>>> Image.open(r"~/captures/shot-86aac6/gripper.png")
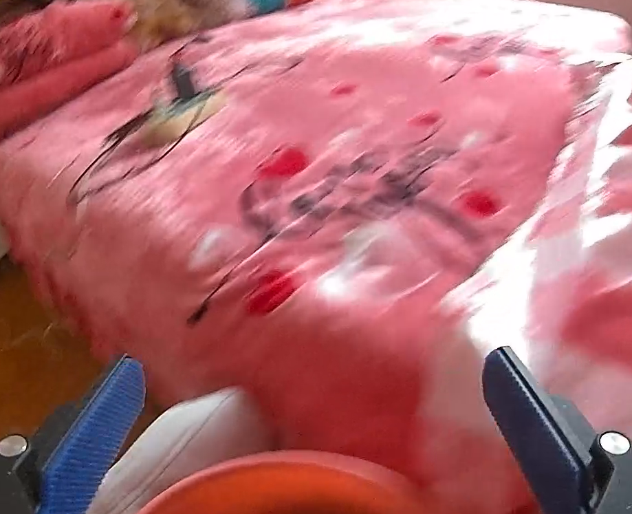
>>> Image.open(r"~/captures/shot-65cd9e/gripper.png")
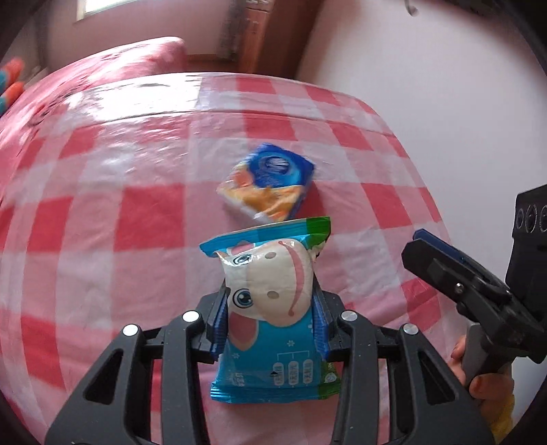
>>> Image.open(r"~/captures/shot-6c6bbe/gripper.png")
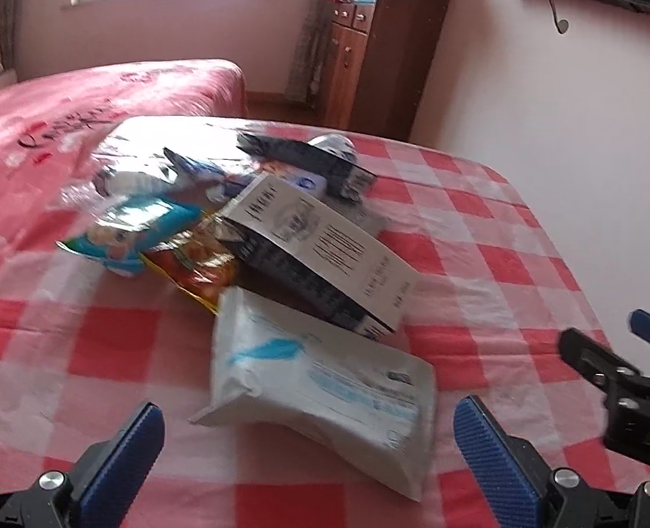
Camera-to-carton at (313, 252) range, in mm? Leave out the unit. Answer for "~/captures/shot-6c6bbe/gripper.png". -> 225
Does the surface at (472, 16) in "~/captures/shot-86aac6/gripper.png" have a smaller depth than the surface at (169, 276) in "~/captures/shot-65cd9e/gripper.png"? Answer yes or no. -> no
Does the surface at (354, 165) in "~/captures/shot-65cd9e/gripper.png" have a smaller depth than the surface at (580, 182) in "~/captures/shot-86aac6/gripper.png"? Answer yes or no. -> yes
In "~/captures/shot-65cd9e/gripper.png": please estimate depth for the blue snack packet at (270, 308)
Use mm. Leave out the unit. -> 93
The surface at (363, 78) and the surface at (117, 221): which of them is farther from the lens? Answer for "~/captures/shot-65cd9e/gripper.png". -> surface at (363, 78)
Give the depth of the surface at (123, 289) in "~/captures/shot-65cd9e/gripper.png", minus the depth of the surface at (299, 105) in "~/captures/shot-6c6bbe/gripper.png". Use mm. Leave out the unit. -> -2316
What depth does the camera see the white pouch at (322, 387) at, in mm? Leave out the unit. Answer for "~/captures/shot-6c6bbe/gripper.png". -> 173
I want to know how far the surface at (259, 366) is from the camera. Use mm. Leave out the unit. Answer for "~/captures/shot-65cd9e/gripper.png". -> 83
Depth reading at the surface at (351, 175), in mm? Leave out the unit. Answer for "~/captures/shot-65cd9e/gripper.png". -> 210
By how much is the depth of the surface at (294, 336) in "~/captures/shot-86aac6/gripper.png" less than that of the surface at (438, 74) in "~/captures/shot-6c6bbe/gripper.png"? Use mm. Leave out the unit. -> 995
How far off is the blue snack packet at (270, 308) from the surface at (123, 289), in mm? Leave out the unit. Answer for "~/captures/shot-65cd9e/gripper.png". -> 99
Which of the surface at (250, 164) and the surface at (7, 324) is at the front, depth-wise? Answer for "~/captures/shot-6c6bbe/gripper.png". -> surface at (7, 324)
